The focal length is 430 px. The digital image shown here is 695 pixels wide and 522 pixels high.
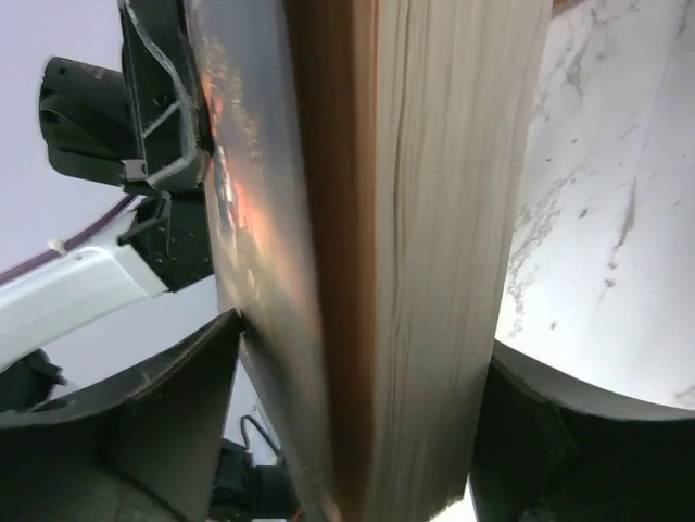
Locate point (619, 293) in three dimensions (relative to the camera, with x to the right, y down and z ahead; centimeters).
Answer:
(16.4, 1.9, 25.2)

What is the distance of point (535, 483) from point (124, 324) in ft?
2.60

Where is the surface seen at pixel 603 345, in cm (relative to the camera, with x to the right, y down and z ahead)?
(15.5, 5.0, 25.4)

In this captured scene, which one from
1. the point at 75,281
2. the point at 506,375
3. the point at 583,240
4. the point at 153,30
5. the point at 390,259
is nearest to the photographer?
the point at 390,259

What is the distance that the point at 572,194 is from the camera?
29.9 centimetres

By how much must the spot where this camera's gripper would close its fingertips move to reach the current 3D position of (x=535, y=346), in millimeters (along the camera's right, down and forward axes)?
(136, 38, 148)

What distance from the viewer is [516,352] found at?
10.4cm

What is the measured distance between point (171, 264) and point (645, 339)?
0.30m

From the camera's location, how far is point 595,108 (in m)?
0.30

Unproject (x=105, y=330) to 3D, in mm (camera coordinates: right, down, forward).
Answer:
(-416, 118, 732)

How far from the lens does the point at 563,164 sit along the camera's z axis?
31.3 centimetres

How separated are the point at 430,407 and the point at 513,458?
0.02 meters

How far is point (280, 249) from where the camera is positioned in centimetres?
9.2

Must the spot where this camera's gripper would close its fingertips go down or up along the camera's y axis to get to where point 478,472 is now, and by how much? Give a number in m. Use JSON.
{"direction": "down", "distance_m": 0.034}

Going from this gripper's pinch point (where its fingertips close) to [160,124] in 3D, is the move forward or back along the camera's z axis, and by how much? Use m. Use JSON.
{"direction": "forward", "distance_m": 0.036}

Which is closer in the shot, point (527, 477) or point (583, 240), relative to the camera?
point (527, 477)

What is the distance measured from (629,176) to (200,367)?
0.912 feet

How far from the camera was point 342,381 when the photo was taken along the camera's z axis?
0.268ft

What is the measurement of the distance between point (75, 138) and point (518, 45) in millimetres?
275

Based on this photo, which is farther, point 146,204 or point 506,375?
point 146,204

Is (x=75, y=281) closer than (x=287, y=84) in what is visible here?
No

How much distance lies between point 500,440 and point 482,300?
0.123 feet

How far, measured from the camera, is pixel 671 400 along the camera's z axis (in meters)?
0.21

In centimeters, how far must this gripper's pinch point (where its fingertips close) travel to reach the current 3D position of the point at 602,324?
19.3

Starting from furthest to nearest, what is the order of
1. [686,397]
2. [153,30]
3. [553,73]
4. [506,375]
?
1. [553,73]
2. [686,397]
3. [153,30]
4. [506,375]

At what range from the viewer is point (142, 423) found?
78 mm

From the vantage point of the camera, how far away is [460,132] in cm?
6.3
